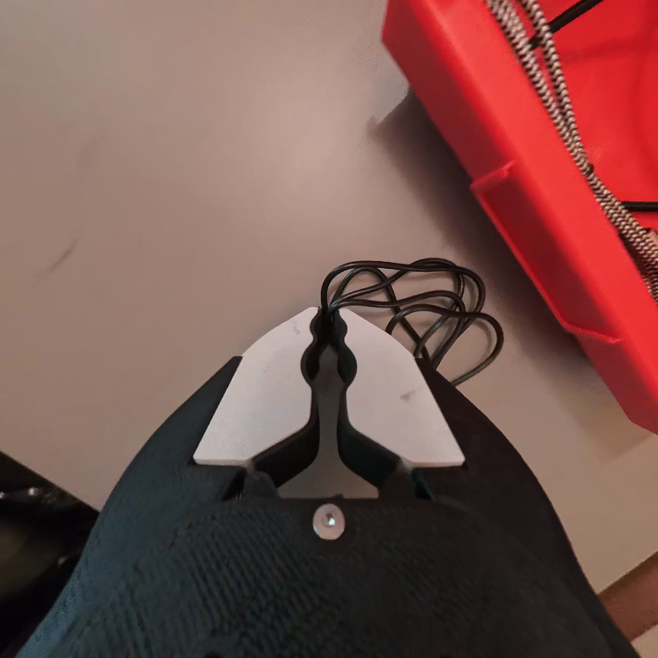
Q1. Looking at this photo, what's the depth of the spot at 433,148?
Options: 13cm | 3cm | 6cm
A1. 13cm

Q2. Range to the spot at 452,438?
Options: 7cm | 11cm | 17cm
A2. 7cm

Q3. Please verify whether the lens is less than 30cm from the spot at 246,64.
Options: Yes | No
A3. Yes

